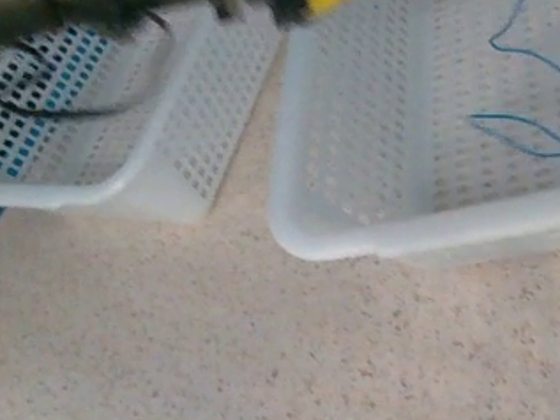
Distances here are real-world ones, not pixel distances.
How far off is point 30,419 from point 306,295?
0.780 feet

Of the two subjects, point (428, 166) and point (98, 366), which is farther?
point (98, 366)

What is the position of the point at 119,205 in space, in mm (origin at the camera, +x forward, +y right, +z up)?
(468, -104, 3)

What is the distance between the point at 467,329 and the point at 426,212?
0.079 metres

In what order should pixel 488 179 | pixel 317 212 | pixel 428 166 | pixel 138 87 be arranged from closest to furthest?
pixel 317 212
pixel 488 179
pixel 428 166
pixel 138 87

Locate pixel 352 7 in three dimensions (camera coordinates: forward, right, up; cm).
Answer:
(44.1, 4.7, 12.9)

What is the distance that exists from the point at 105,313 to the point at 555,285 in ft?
1.104

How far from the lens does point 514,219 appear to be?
264 millimetres

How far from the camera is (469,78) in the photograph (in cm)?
44.7

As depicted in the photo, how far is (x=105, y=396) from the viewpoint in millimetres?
495

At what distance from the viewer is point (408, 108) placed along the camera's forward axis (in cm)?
44.7

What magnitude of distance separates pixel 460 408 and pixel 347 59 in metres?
0.213

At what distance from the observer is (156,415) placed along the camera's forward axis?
45.9cm

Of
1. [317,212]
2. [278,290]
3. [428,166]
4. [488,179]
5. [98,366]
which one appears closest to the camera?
[317,212]

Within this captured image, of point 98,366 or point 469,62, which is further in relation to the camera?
point 98,366

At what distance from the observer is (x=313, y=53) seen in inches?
15.55

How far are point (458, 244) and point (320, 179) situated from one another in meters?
0.103

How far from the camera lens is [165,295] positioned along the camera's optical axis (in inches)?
20.20

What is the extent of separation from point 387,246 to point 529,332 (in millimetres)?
109

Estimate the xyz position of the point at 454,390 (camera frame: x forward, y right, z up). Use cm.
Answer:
(35.4, 9.2, -9.5)

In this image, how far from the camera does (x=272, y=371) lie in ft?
1.395

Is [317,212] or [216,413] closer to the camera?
[317,212]

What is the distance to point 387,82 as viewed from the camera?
442 millimetres
